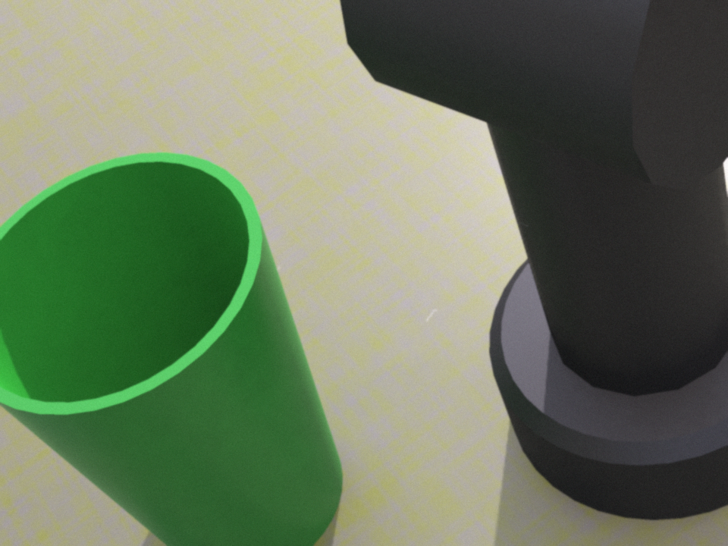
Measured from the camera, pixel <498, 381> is 14.1 inches away.
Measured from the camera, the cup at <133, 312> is 14.7 inches away.
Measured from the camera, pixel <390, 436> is 15.5 inches away.
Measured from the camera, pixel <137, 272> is 14.4 inches away.
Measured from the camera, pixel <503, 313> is 14.4 inches away.
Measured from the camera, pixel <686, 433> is 12.9 inches away.
